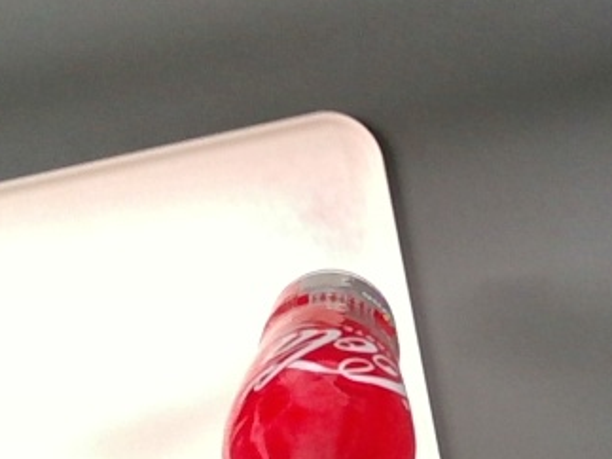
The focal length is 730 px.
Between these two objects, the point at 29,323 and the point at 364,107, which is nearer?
the point at 364,107

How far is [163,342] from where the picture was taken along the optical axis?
18.69 inches

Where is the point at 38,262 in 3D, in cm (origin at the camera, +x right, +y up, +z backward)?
(-17.4, -2.2, -48.7)

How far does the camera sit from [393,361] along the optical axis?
0.210m

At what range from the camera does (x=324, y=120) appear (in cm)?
45.9

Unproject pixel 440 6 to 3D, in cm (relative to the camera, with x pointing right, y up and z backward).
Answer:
(8.2, 13.5, -45.1)

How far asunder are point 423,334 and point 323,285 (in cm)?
20.1

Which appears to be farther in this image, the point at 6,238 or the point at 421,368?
the point at 6,238

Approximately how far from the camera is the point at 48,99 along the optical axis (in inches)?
19.11

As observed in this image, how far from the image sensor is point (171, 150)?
47.4cm

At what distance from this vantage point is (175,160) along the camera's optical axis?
473 millimetres

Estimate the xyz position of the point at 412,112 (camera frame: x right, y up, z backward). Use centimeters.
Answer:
(6.6, 7.1, -45.4)

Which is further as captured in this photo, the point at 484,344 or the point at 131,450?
the point at 131,450

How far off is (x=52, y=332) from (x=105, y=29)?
0.652 ft

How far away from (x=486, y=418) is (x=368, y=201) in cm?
15.5

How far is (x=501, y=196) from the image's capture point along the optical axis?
44.6 cm

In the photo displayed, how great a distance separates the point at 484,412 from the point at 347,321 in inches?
10.37

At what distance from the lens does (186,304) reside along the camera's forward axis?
47.3 cm

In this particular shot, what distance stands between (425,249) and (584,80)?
5.50 inches

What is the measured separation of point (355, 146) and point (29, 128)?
0.696ft

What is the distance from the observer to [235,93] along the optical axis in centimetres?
46.8
